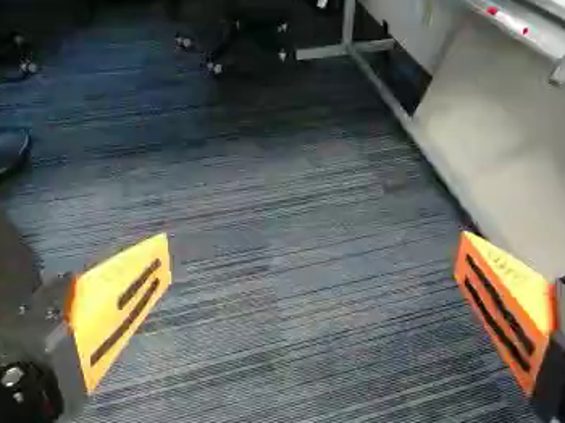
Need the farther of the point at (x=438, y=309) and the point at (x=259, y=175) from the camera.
The point at (x=259, y=175)

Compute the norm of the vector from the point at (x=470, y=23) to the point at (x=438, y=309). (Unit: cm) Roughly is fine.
90 cm

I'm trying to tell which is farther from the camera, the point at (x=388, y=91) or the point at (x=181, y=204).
The point at (x=388, y=91)

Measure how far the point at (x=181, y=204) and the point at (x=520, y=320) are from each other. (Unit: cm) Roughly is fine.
128 cm

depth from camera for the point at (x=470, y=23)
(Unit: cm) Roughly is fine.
116 cm

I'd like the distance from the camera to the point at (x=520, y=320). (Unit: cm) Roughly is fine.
13 cm

